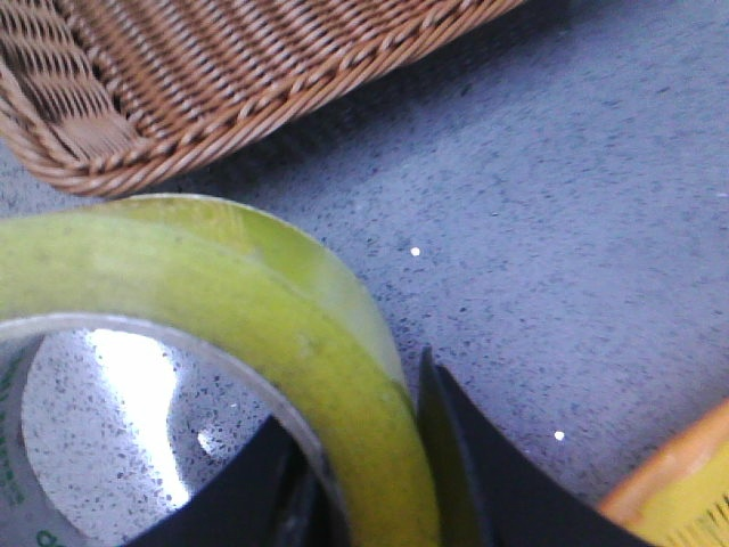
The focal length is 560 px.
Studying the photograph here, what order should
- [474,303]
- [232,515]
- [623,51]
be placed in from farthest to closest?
1. [623,51]
2. [474,303]
3. [232,515]

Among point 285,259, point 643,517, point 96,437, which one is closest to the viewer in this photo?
point 285,259

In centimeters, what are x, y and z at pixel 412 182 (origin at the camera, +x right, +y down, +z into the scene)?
(2.7, -4.0, 28.8)

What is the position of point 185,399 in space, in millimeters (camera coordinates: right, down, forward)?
(-77, 61, 248)

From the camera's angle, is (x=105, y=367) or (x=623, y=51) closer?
(x=105, y=367)

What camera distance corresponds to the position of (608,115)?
313 mm

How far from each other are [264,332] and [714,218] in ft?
1.002

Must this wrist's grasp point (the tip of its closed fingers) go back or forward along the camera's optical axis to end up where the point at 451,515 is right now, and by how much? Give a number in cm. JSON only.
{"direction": "back", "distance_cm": 3.2}

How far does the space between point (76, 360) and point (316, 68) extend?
0.532ft

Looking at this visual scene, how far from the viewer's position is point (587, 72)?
0.319 m

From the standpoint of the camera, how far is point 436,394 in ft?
0.326

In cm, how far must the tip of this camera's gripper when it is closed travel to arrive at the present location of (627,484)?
12.9

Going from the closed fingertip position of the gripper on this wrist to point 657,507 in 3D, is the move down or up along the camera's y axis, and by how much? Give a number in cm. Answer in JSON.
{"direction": "down", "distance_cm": 5.8}

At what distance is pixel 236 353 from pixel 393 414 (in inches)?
1.02

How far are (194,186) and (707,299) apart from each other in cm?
26.5

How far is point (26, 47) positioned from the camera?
0.747ft

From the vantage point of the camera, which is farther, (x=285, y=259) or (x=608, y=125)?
(x=608, y=125)

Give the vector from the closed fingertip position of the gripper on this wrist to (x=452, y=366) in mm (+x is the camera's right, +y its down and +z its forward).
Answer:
(40, 18, 149)

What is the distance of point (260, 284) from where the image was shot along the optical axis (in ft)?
0.258

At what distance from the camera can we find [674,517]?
22.7cm

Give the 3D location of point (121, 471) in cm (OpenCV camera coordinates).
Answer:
(-10.1, 8.8, 23.7)

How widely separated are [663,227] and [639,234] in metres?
0.015

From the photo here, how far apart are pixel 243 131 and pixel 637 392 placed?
0.718ft

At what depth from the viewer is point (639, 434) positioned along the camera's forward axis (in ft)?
0.877

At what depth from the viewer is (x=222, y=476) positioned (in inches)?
2.97

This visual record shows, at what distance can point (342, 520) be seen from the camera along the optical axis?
0.085 meters

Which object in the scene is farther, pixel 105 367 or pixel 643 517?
pixel 105 367
